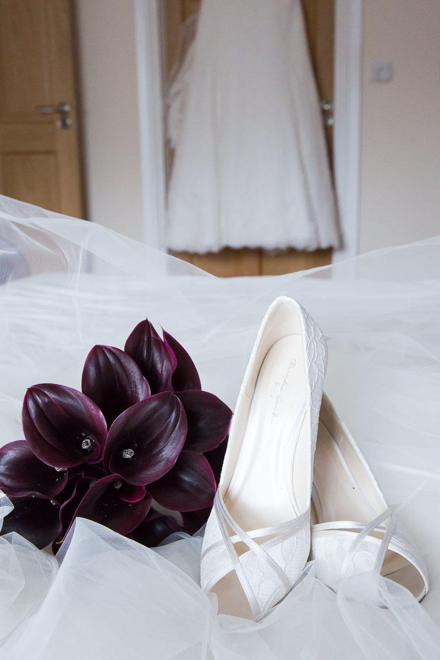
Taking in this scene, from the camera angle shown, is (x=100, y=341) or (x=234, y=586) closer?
(x=234, y=586)

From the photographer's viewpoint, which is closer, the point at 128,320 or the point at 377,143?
the point at 128,320

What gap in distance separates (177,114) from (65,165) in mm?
651

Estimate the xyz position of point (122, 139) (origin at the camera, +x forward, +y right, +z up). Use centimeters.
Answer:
(290, -54, 105)

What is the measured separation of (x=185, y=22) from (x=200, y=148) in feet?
2.23

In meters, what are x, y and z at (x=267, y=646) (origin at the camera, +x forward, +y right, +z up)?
(0.31, 0.03, -0.19)

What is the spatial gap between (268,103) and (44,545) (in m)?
2.57

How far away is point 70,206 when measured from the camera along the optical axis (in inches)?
110

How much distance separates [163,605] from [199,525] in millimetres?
118

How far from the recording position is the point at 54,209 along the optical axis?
9.34 ft

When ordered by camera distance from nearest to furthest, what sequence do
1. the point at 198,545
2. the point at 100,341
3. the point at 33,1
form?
the point at 198,545
the point at 100,341
the point at 33,1

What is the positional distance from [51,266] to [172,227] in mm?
1939

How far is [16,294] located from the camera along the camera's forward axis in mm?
867

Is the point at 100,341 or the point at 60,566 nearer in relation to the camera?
the point at 60,566

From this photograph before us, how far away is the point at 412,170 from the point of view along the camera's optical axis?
2717 millimetres

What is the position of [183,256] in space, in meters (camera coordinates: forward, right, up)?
(2.96, -0.21, 0.41)

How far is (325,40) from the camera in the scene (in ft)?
8.63

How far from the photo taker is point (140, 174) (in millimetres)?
2916

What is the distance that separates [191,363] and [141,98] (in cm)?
268

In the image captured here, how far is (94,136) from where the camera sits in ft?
9.62

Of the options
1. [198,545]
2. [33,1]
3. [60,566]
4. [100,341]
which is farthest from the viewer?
[33,1]

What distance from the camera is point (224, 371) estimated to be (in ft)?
2.14

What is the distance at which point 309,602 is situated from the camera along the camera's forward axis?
0.35 m
